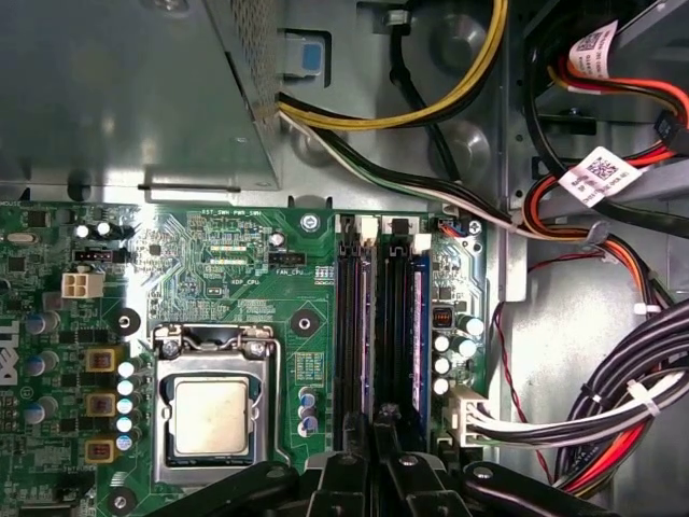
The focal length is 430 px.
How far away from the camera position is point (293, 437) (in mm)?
183

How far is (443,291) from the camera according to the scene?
0.187 m

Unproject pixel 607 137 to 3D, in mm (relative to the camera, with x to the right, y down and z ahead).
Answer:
(127, -61, 203)

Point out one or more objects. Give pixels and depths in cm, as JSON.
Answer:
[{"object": "processor socket", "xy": [210, 414], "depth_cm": 17.5}, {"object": "motherboard", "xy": [236, 280], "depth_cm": 18.3}]

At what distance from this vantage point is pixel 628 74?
15.3 cm

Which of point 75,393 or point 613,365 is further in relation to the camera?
point 75,393

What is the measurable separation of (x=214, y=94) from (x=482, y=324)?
5.68 inches

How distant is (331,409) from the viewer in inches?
7.21

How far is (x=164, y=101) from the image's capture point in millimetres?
91

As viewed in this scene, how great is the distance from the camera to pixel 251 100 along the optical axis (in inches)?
3.78

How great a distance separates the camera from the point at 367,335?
17.8cm

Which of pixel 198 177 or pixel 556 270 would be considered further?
pixel 556 270

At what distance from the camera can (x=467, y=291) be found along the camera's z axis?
189mm

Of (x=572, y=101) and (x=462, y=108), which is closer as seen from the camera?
(x=462, y=108)

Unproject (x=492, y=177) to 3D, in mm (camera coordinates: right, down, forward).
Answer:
(71, -41, 202)

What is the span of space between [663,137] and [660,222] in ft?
0.083

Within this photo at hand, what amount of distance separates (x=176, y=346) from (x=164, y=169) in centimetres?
7.2

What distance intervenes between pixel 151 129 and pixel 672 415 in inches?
10.59
